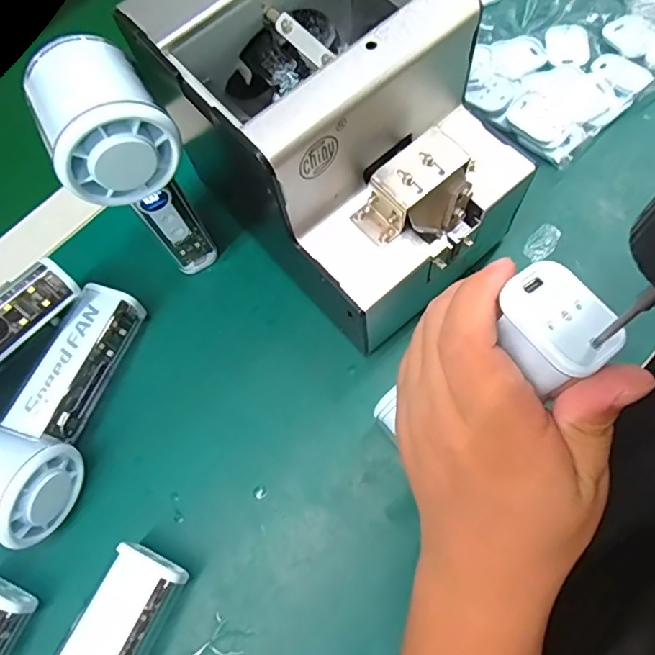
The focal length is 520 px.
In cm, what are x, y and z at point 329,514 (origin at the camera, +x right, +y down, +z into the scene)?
(0.1, 10.8, 29.9)

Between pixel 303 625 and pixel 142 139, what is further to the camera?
pixel 303 625

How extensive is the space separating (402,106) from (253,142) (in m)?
0.108

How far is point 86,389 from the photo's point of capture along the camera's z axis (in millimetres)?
317

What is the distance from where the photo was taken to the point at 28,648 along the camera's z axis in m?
0.292

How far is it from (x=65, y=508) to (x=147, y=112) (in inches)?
9.04

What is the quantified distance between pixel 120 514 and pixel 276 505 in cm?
9.6

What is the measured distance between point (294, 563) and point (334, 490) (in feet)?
0.150

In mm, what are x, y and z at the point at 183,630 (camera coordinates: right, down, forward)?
(-80, 168, 285)

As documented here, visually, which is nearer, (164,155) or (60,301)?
(164,155)

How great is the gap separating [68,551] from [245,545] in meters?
0.108

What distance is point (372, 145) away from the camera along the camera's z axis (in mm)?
280

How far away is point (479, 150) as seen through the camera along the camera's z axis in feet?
0.927

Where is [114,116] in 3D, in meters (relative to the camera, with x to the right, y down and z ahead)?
(-0.092, -0.091, 0.222)

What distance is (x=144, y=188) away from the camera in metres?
0.261

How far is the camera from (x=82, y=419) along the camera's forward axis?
0.316m

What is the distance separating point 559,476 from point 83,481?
0.273 meters

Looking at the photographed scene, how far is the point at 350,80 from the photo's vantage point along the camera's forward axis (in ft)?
0.716

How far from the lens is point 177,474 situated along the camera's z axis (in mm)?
319

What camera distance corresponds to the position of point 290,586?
0.287 metres

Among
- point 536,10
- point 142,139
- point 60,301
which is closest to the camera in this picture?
point 142,139

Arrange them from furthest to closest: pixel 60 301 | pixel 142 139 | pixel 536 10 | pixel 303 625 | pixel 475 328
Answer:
pixel 536 10 → pixel 60 301 → pixel 303 625 → pixel 142 139 → pixel 475 328

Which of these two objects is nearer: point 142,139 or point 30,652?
point 142,139
